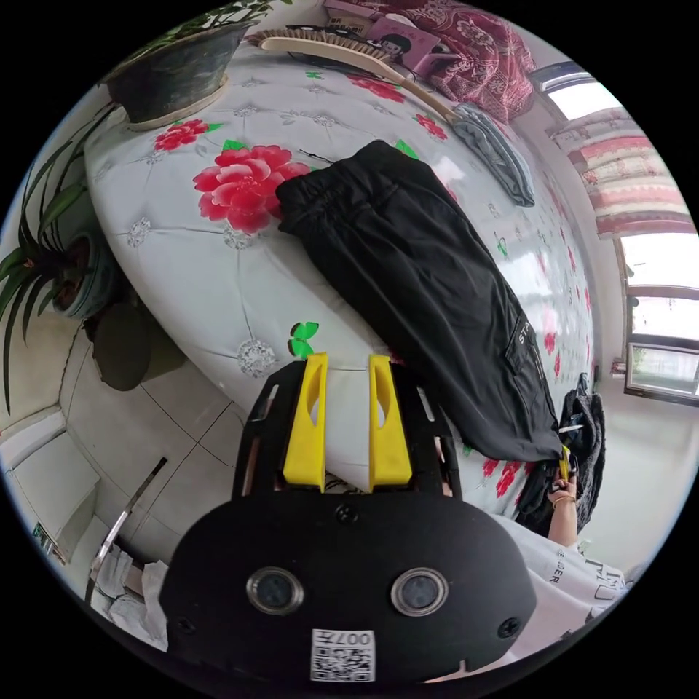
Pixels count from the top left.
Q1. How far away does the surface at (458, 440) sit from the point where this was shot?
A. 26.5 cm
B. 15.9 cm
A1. A

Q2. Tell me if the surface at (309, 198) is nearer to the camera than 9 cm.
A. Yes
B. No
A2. B

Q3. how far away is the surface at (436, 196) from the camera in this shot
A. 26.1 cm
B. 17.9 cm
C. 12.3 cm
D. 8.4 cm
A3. B

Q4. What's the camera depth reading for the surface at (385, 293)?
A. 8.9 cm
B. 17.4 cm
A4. B

